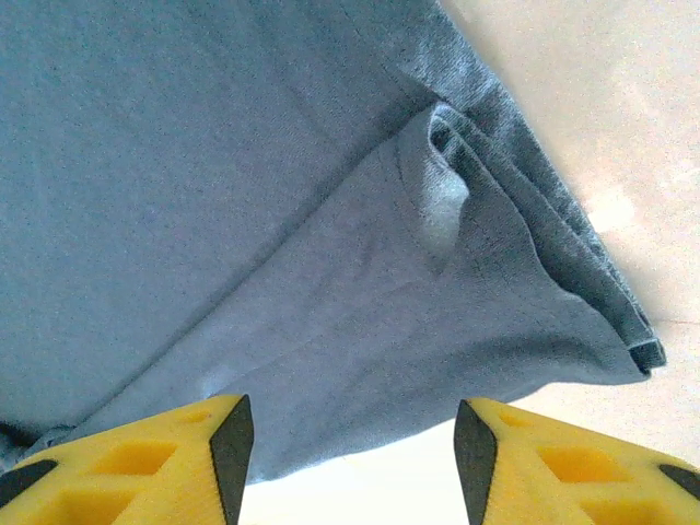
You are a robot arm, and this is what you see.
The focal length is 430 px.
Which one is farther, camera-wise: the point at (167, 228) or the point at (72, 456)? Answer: the point at (167, 228)
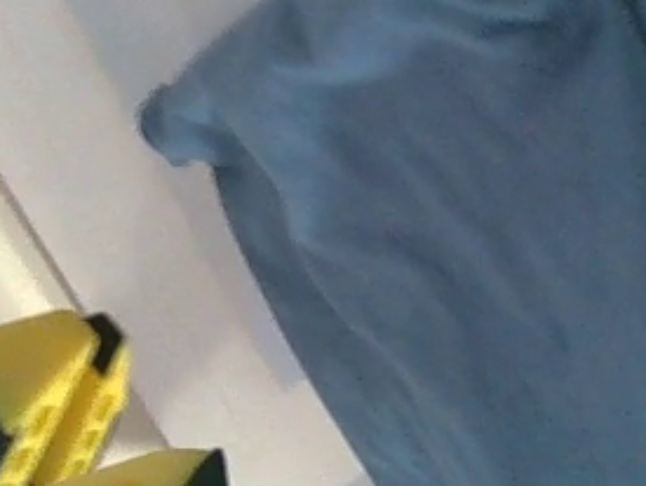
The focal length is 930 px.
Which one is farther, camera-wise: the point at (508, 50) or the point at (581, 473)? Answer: the point at (581, 473)
